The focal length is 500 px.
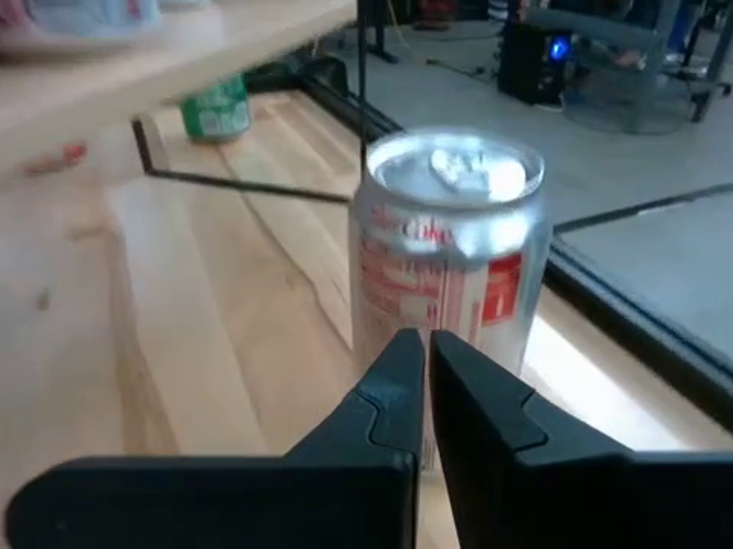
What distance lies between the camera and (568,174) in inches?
91.79

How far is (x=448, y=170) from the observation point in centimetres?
14.8

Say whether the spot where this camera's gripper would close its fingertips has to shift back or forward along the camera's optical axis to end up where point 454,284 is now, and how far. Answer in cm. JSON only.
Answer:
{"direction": "forward", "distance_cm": 3.0}

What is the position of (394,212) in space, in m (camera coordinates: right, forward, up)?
(0.008, 0.138, 0.017)

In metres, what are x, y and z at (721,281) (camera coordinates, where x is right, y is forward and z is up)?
(1.220, 1.636, -0.024)

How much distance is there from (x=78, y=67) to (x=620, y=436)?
0.25 m

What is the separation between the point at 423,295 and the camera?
142 millimetres

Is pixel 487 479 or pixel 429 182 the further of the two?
pixel 429 182

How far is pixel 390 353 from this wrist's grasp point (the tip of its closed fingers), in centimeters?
2.1

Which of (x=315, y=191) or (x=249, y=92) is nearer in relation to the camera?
(x=315, y=191)

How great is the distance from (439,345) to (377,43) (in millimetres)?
4787

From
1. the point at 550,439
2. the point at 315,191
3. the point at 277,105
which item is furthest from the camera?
the point at 277,105

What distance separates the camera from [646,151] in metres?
2.57

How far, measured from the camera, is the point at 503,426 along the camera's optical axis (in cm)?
6.4

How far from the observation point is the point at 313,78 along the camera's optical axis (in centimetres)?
62.6

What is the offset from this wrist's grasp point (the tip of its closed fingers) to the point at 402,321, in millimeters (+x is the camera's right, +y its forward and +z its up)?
(-4, 41, 3)

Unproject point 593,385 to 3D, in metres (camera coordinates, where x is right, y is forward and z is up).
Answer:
(0.110, 0.234, -0.053)

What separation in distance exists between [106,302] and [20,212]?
166mm

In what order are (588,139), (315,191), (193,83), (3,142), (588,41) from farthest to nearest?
1. (588,41)
2. (588,139)
3. (315,191)
4. (193,83)
5. (3,142)

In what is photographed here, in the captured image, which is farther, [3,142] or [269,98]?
[269,98]

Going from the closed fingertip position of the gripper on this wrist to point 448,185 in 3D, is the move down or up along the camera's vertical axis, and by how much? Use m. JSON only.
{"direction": "up", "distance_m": 0.043}

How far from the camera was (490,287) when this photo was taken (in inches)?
5.64

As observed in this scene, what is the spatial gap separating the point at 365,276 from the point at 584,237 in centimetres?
193.7

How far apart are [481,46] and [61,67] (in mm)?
4536

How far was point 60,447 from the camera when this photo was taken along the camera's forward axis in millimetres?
213

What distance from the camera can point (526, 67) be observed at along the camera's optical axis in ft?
10.24

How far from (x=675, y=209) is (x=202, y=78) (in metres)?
2.35
